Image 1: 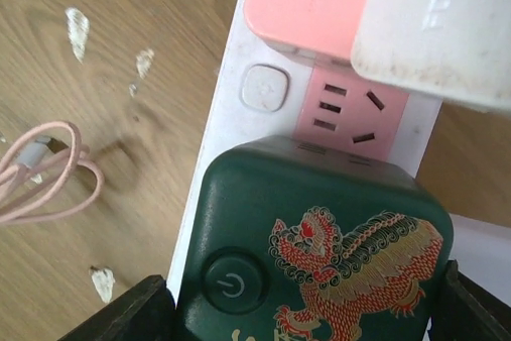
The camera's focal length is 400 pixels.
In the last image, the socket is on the right.
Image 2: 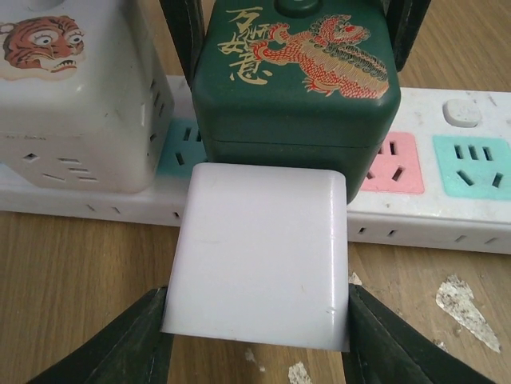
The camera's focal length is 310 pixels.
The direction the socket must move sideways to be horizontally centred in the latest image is left.
